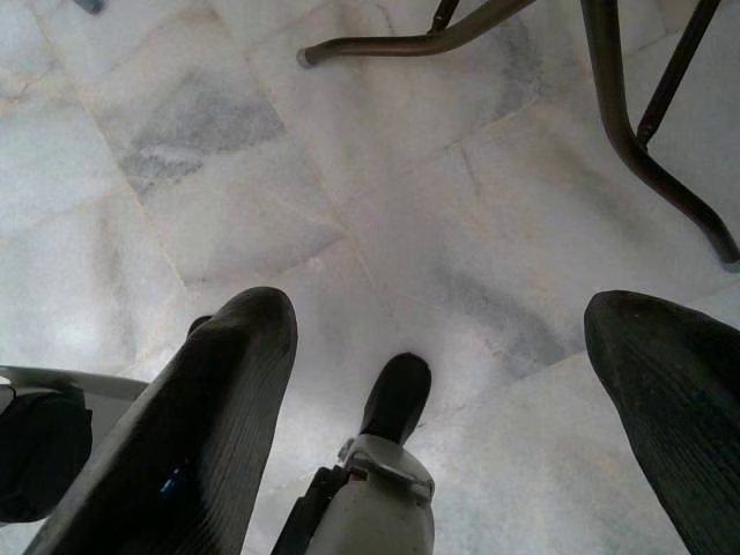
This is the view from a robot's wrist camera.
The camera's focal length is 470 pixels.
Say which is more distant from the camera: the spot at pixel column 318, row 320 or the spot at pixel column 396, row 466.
the spot at pixel column 318, row 320
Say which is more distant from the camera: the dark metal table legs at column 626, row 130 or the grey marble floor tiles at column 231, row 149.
the grey marble floor tiles
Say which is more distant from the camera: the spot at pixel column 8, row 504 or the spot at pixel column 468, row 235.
the spot at pixel column 468, row 235
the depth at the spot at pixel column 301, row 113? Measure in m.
0.680 m
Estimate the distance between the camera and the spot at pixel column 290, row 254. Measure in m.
0.667 m
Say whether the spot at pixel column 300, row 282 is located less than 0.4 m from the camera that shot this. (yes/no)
no
